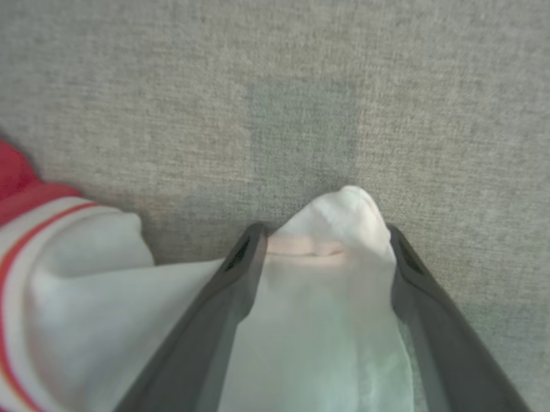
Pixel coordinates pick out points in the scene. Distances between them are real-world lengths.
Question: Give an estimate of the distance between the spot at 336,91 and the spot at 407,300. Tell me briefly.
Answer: Straight line: 0.077 m.

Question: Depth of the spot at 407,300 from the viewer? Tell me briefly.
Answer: Somewhere near 0.073 m.

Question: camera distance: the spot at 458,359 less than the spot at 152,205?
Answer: yes

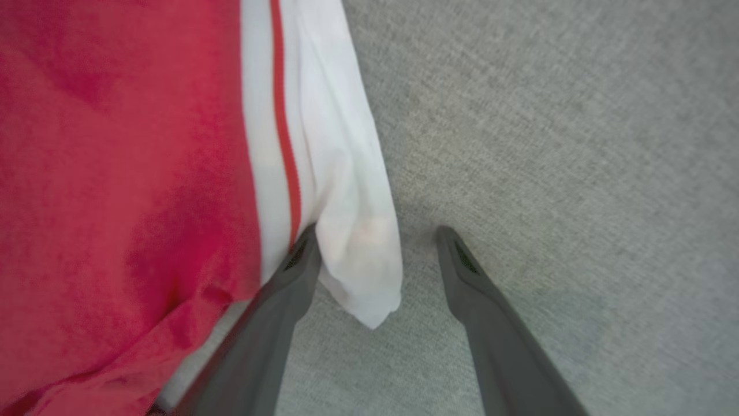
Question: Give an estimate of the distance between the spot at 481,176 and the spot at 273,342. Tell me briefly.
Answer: Straight line: 0.070 m.

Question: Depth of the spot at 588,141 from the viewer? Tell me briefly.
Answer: Somewhere near 0.078 m.

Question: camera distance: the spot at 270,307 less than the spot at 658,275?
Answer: yes

